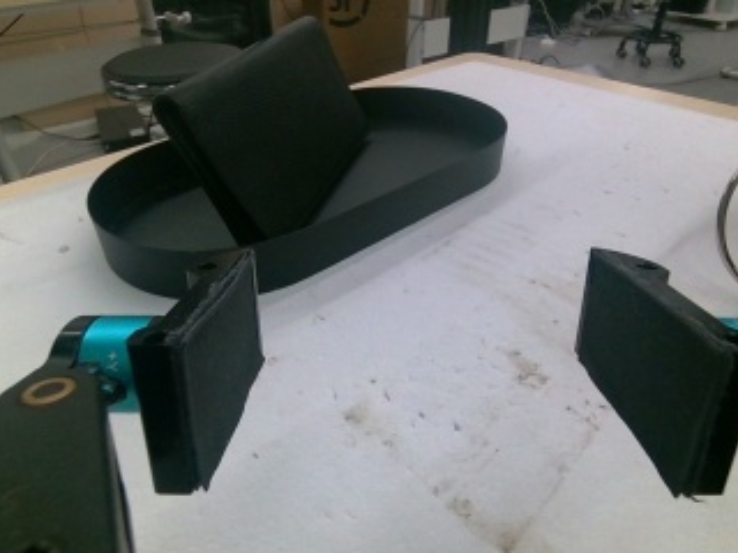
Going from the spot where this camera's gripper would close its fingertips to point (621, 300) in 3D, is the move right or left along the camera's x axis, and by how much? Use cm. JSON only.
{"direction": "right", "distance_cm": 3.5}

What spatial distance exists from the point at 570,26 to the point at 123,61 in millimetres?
3286

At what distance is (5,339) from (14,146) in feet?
7.168

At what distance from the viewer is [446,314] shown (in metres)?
0.238

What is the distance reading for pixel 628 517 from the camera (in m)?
0.158

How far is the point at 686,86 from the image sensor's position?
2.549 m

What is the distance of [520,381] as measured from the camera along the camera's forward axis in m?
0.205

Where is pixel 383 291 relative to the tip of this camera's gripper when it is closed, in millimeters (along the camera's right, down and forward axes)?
(-4, 1, 140)

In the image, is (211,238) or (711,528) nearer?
(711,528)

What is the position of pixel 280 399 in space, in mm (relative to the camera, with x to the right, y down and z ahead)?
(-35, 49, 197)

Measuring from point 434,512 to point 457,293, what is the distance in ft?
0.377

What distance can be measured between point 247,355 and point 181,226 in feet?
0.754

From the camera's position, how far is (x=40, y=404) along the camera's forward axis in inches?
2.43

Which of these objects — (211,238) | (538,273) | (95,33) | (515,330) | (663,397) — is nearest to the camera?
(663,397)

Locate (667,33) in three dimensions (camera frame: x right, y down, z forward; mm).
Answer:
(1853, -1510, 3044)

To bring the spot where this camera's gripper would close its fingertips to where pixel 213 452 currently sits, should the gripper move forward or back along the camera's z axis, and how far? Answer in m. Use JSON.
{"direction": "back", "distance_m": 0.032}

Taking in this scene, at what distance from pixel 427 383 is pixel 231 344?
0.128 metres

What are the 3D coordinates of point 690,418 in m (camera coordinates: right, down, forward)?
(0.048, 0.021, 0.073)

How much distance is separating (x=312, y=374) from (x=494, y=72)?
498mm

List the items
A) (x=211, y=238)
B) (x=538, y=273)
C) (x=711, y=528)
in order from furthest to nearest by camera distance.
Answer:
(x=211, y=238)
(x=538, y=273)
(x=711, y=528)

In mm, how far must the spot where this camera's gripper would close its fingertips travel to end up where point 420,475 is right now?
86

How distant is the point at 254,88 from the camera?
10.96 inches

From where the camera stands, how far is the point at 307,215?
0.300 m

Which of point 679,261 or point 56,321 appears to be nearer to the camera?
point 56,321

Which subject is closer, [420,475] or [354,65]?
[420,475]

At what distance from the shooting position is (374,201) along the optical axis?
27.0 cm

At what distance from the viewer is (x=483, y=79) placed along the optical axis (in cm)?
55.9
